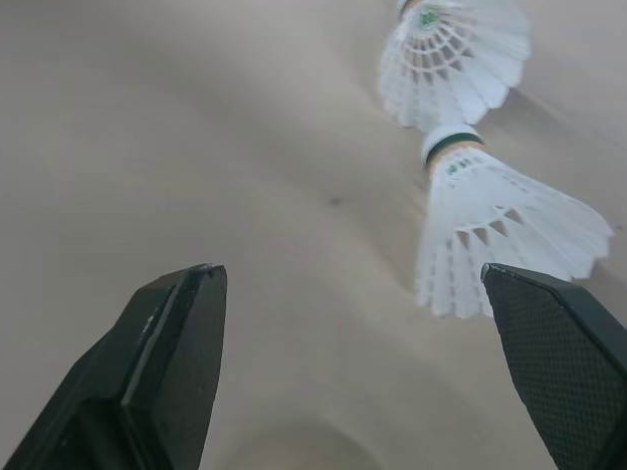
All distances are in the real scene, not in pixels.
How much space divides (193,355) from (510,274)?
7.1 centimetres

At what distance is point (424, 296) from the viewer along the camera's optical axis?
0.15 meters

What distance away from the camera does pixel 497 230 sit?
5.56 inches

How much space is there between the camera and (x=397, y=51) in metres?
0.20

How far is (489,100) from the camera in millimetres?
192

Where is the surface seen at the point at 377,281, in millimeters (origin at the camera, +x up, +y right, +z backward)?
(-18, 24, -149)

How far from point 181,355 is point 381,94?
0.567ft

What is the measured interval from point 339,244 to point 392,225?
2.7cm

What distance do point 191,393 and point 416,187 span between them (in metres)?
0.14

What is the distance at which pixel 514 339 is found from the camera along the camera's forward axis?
87mm

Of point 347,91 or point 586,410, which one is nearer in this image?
point 586,410

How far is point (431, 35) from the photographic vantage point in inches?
7.68

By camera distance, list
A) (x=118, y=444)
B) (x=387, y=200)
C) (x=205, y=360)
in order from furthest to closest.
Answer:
(x=387, y=200) > (x=205, y=360) > (x=118, y=444)

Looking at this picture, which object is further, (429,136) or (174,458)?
(429,136)

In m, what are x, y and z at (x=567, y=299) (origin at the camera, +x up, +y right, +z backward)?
(-0.012, 0.047, -0.071)

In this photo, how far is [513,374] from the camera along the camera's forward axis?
0.09 metres

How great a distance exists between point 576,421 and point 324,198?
0.12 metres

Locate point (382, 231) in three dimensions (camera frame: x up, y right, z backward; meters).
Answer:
(0.001, 0.028, -0.162)

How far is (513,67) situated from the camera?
0.19m

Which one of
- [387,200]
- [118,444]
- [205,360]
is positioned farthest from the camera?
[387,200]

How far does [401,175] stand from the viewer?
0.592 ft

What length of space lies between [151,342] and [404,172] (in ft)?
0.47

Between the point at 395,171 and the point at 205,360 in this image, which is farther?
the point at 395,171
